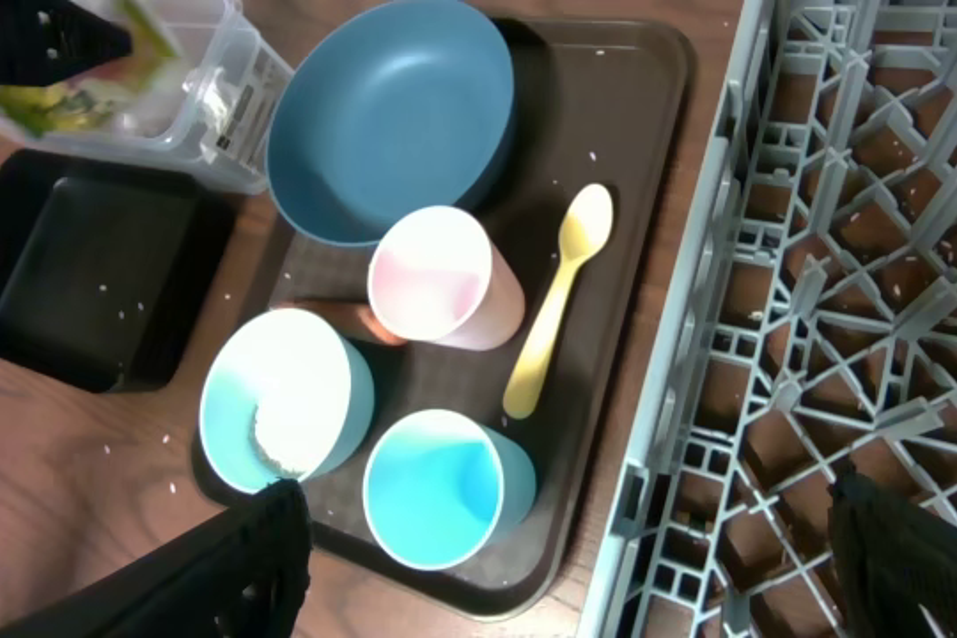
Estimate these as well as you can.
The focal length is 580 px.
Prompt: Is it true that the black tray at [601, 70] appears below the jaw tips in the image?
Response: no

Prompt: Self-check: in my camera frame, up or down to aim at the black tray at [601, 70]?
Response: up

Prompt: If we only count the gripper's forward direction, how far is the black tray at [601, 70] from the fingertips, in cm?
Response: 38.5 cm

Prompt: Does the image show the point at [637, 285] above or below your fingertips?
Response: above

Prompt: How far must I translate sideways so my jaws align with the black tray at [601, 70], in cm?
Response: right: 2.9 cm

